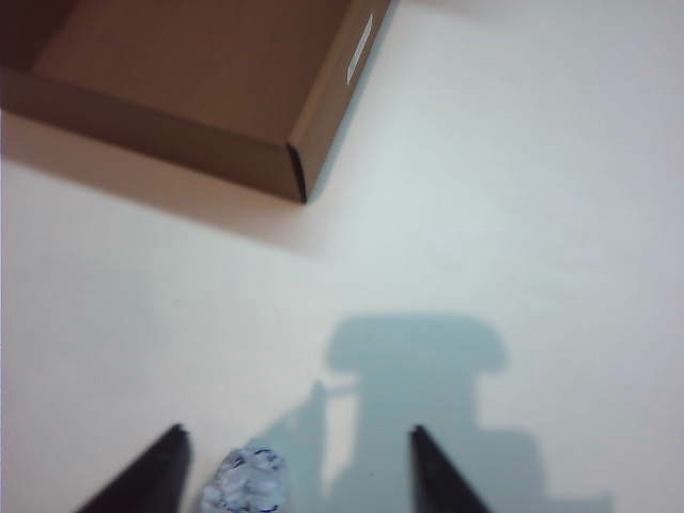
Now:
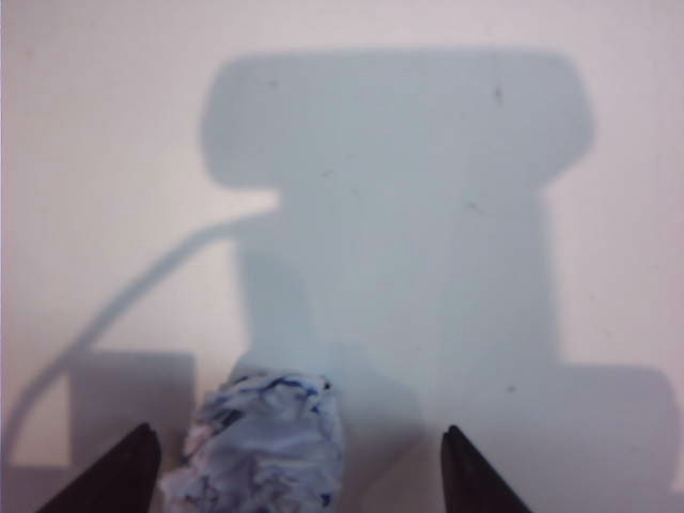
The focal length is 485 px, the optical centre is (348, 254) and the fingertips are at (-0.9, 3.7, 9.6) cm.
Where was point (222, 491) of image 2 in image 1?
[229, 501]
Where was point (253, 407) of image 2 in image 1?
[250, 459]
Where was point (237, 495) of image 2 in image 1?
[236, 502]
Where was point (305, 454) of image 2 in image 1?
[269, 484]
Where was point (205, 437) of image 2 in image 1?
[226, 472]
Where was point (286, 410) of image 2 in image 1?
[263, 463]
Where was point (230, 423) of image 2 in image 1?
[239, 465]
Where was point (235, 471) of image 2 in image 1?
[237, 490]
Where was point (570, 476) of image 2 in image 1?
out of view
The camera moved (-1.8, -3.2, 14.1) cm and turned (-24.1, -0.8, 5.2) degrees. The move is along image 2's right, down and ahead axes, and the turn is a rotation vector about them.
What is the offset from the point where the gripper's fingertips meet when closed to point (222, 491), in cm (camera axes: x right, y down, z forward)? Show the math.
Same point in image 1: (229, 501)
Lens distortion: small
Without the rotation = (229, 501) rotated by (24.1, 0.8, -5.2) degrees = (261, 286)
Shift in y = 286 - 491 = -205 px
Pixels from centre = 286 - 254 = 32 px
Depth = (focal length · move down - pixels from centre · move ahead) / shift = (485 · (-3.2) - 32 · 14.1) / (-205) = (-1552 - 451.2) / (-205) = -2003.2 / (-205) = 9.8 cm
Right of the camera = (x - centre x) · depth / focal length = (222 - 348) · 9.8 / 485 = -2.5 cm
Down from the camera = (y - centre y) · depth / focal length = (491 - 254) · 9.8 / 485 = 4.8 cm
From the fingertips = (right, down, depth) - fingertips = (-2.5, 4.8, 9.8) - (-0.9, 3.7, 9.6) = (-1.6, 1.1, 0.2) cm
Between the fingers? yes
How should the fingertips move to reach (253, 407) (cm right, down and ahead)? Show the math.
Same point in image 1: (250, 459)
Lens distortion: small
Without the rotation = (250, 459) rotated by (24.1, 0.8, -5.2) degrees = (273, 251)
Shift in y = 251 - 407 = -156 px
Pixels from centre = 251 - 254 = -3 px
Depth = (focal length · move down - pixels from centre · move ahead) / shift = (485 · (-3.2) - (-3) · 14.1) / (-156) = (-1552 - (-42.3)) / (-156) = -1509.7 / (-156) = 9.7 cm
Right of the camera = (x - centre x) · depth / focal length = (253 - 348) · 9.7 / 485 = -1.9 cm
Down from the camera = (y - centre y) · depth / focal length = (407 - 254) · 9.7 / 485 = 3.1 cm
From the fingertips = (right, down, depth) - fingertips = (-1.9, 3.1, 9.7) - (-0.9, 3.7, 9.6) = (-1.0, -0.6, 0.1) cm
Between the fingers? yes
